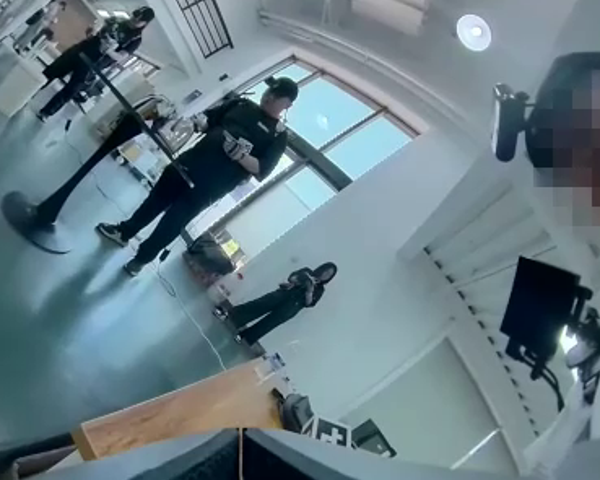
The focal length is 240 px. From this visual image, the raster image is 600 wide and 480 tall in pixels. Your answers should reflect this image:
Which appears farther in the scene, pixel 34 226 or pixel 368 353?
pixel 368 353

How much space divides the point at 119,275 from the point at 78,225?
474mm

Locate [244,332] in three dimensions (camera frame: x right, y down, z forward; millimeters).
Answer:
(-644, 1108, 2745)

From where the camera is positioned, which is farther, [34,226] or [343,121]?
[343,121]

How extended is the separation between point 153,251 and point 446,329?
11.943 ft

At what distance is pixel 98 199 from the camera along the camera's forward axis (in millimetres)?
1900

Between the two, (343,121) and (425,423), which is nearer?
(425,423)

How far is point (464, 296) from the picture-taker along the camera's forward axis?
3.17 meters

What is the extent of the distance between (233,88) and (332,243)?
4.47m

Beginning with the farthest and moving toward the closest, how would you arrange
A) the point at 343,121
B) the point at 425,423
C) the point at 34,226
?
the point at 343,121, the point at 425,423, the point at 34,226

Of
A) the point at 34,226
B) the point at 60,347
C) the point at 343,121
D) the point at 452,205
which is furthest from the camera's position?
the point at 343,121

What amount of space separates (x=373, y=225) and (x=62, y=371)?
3705 mm

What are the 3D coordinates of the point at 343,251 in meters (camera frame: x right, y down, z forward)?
(0.611, 0.149, 3.516)

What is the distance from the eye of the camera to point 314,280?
2929 millimetres

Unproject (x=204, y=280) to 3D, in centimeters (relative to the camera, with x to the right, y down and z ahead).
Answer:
(-134.1, 54.1, 324.0)

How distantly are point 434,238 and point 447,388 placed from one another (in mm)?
2041

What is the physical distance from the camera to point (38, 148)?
1.35 meters

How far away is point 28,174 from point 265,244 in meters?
3.23

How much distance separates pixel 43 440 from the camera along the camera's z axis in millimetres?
267

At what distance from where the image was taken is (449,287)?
3314 mm

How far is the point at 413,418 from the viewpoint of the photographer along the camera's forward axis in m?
2.74

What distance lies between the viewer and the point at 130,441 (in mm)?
172

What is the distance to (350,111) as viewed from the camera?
5.08 m
